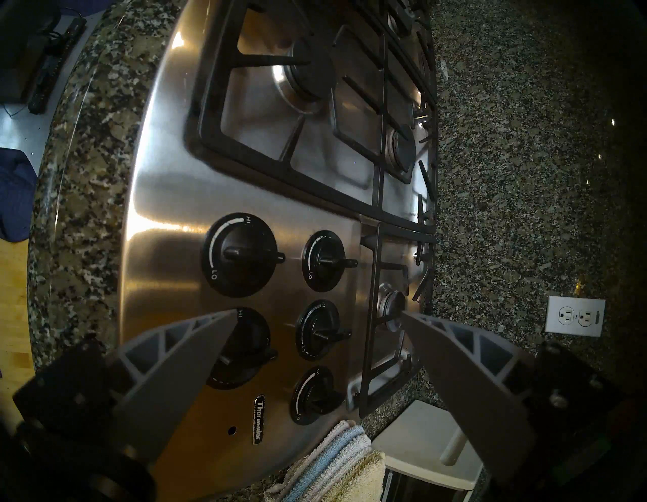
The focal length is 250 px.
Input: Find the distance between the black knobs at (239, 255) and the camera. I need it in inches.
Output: 7.4
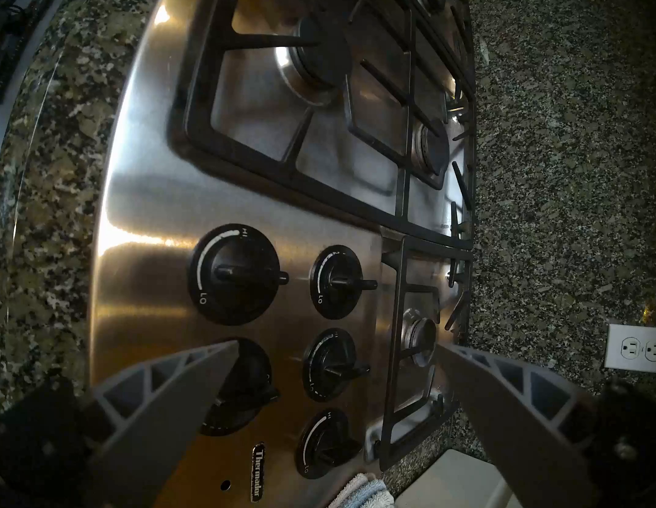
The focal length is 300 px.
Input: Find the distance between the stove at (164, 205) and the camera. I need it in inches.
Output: 6.6
